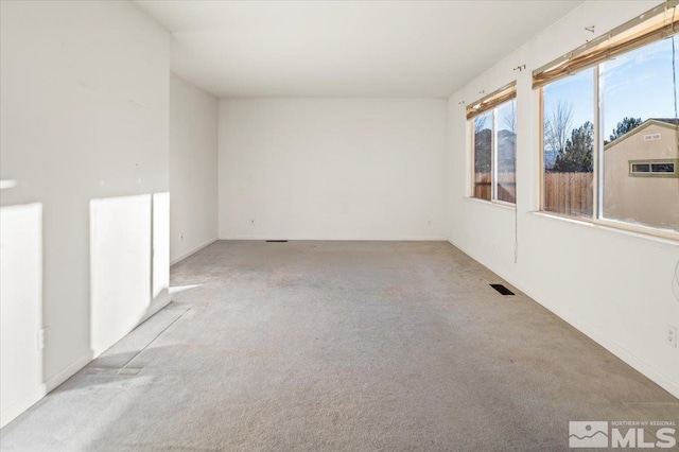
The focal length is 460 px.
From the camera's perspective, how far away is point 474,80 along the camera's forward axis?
21.3 feet

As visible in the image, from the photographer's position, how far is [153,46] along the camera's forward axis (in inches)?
154

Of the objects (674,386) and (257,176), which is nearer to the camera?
(674,386)

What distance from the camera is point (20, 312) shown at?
7.47 feet

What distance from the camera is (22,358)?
7.53ft

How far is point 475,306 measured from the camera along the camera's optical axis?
4.16 meters

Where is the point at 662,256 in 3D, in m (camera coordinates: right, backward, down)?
(1.82, -2.61, 0.17)

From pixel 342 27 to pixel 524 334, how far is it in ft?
9.97

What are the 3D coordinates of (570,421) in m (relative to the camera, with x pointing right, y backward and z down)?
(1.09, -2.18, 0.92)

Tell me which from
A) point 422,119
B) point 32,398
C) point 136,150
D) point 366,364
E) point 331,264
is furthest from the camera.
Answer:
point 422,119

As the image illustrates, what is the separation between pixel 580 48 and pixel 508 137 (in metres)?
2.02

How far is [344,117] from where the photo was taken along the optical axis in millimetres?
8328

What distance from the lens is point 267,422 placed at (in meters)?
2.19

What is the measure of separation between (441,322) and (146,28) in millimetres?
3374

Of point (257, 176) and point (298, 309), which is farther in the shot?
point (257, 176)

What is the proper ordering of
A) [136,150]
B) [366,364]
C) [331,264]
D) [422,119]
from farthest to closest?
[422,119], [331,264], [136,150], [366,364]

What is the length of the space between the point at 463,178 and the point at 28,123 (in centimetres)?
607

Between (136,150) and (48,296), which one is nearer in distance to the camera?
(48,296)

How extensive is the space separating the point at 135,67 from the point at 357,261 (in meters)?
3.74

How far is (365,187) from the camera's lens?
27.7 feet

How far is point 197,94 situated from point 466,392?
20.3 feet

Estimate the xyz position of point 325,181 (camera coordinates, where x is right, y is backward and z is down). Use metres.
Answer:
(-0.26, -8.45, -0.80)

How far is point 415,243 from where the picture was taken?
803 cm
